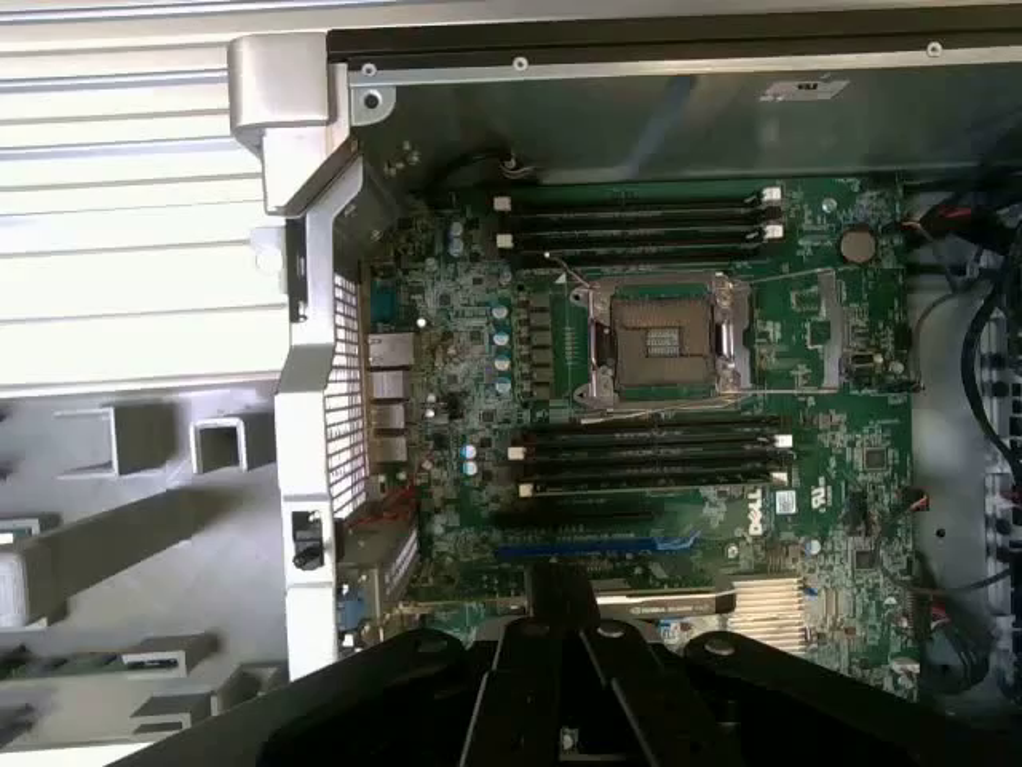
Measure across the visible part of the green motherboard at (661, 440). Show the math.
True span ≈ 28.8 cm
Edge pixels: (407, 445), (908, 436)
Apparent span = √((908 - 407)² + (445 - 436)²) = 501 px
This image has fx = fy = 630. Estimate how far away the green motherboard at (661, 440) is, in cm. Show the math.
Depth = focal length × true span / apparent span = 630 × 28.8 / 501 = 36.2 cm
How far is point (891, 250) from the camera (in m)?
0.359
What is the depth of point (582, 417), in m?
0.358
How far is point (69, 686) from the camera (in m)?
0.371
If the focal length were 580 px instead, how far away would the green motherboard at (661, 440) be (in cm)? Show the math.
Depth = focal length × true span / apparent span = 580 × 28.8 / 501 = 33.3 cm
